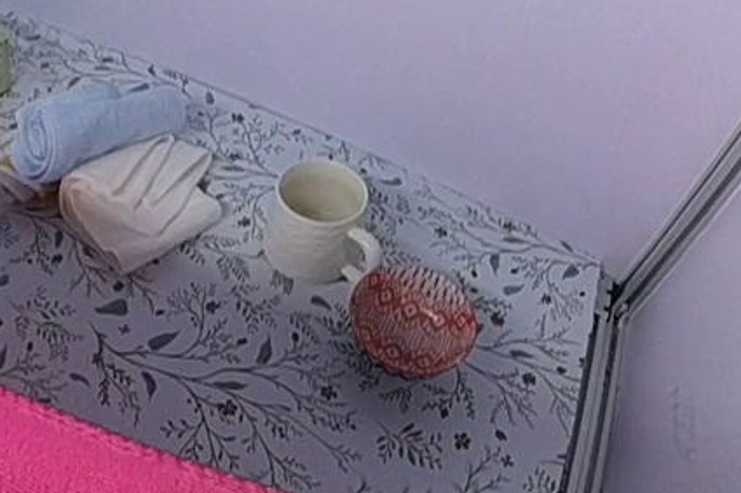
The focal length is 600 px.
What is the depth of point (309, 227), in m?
0.523
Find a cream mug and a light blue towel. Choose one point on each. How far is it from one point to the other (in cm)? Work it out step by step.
Cream mug: pixel (321, 195), depth ≈ 58.6 cm
Light blue towel: pixel (65, 133), depth ≈ 47.8 cm
Gap across the image ≈ 24.6 cm
Depth gap = 58.6 - 47.8 = 10.8 cm
Distance = sqrt(gap across the image^2 + depth gap^2) = sqrt(24.6^2 + 10.8^2) = 26.9 cm
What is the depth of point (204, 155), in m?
0.621
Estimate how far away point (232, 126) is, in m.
0.691
